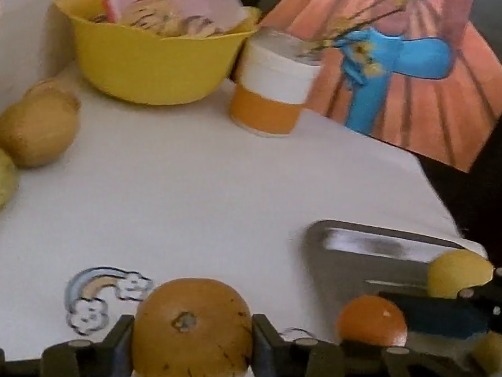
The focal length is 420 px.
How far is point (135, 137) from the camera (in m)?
0.375
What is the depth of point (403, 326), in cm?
16.1
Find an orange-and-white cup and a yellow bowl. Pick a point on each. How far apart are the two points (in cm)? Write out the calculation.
Orange-and-white cup: pixel (275, 74), depth: about 40.1 cm
Yellow bowl: pixel (130, 64), depth: about 36.8 cm
Offset across the image: about 14.1 cm
Depth offset = 40.1 - 36.8 = 3.3 cm
Distance = sqrt(offset across the image^2 + depth offset^2) = sqrt(14.1^2 + 3.3^2) = 14.5 cm
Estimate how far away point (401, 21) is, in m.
0.657
